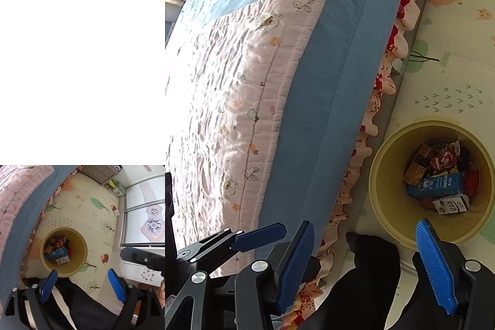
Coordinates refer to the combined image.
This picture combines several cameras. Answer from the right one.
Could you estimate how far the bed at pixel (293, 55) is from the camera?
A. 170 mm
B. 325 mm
B. 325 mm
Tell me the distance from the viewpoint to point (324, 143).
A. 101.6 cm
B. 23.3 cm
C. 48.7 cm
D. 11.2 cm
C. 48.7 cm
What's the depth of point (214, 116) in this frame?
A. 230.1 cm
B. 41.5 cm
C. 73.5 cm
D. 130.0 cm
B. 41.5 cm
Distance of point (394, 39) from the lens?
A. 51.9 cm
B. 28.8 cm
A. 51.9 cm
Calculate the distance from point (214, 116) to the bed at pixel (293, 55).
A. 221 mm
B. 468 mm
A. 221 mm
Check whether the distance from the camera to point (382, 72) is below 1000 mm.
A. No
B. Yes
B. Yes
